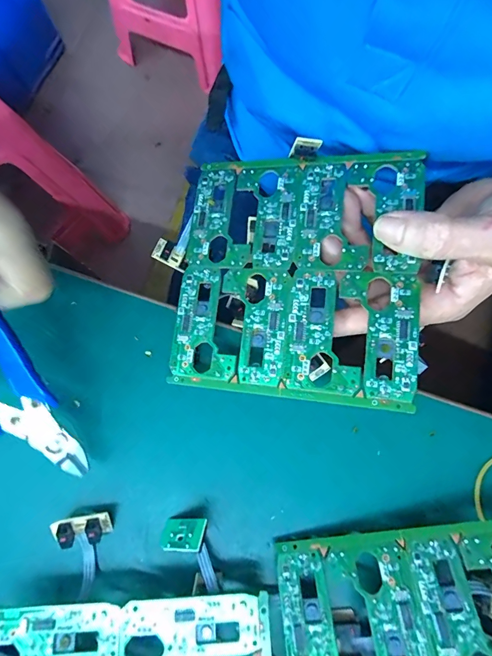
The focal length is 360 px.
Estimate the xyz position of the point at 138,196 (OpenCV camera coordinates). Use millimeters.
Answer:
(-310, -381, 1044)

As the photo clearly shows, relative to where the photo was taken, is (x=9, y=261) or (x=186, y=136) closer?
(x=9, y=261)

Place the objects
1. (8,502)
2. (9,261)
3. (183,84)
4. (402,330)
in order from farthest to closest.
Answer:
(183,84)
(8,502)
(402,330)
(9,261)

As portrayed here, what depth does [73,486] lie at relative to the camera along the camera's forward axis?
8.37 inches

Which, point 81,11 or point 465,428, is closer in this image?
point 465,428

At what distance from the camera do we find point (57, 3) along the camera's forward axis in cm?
105.7

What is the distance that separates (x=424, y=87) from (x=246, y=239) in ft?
0.394

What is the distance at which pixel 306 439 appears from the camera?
0.742 ft

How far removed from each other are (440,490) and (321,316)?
0.405ft

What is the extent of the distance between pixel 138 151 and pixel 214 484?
1.061m

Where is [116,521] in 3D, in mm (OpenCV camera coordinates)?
(-74, 111, 209)

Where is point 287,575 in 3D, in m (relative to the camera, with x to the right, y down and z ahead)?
(0.022, 0.130, 0.193)

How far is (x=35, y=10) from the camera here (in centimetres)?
100.5

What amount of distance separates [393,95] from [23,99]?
1.282m

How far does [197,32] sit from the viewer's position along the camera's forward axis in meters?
0.966

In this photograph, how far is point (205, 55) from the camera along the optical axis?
101.3cm

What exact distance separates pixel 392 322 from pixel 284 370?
6.2cm

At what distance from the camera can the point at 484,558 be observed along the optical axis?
182 mm

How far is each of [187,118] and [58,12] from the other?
488 millimetres

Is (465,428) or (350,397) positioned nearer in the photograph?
(350,397)

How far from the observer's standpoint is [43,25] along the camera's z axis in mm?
1040

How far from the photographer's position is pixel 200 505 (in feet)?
0.698

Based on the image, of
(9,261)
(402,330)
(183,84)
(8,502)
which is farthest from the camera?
(183,84)
